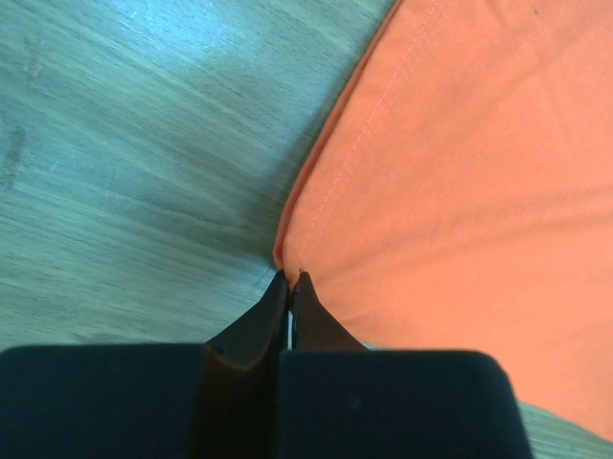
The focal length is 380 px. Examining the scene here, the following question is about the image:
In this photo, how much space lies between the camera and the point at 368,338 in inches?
7.44

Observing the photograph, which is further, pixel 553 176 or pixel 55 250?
pixel 553 176

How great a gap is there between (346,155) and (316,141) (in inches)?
0.54

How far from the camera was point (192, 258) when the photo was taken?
15.7cm

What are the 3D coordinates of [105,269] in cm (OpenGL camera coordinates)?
(-8.2, -1.4, -14.9)

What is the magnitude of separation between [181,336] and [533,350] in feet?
0.685

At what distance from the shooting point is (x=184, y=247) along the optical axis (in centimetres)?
15.5

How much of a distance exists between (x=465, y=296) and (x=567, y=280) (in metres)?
0.069

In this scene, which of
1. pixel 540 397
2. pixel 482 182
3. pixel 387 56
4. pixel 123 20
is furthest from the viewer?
pixel 540 397

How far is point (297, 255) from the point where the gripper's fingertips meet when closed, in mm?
16

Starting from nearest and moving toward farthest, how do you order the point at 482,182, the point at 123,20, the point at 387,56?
1. the point at 123,20
2. the point at 387,56
3. the point at 482,182

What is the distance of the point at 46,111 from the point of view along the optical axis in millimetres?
126

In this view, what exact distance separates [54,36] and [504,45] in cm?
16.8

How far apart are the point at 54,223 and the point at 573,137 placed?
0.757ft

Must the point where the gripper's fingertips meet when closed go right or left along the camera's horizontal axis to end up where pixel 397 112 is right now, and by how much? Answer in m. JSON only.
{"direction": "right", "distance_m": 0.043}

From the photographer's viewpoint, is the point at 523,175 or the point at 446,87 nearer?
the point at 446,87

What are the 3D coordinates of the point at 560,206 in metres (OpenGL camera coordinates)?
(0.130, 0.015, -0.192)

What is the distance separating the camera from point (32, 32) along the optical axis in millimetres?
118

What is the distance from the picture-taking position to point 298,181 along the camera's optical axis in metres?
0.156

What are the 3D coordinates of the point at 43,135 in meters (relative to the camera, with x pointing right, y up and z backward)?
(-0.092, 0.034, -0.128)

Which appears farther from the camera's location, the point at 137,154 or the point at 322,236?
the point at 322,236

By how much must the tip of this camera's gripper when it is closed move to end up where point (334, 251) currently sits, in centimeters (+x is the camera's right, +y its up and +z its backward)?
(1.8, 1.1, -1.5)

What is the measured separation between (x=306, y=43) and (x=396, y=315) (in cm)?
13.0

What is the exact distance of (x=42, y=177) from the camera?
13.3 cm

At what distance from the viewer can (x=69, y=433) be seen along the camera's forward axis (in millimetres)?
29

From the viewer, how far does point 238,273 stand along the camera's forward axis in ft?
0.542

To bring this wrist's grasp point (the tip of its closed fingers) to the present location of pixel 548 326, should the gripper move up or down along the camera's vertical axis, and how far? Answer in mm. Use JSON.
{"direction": "down", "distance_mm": 38}
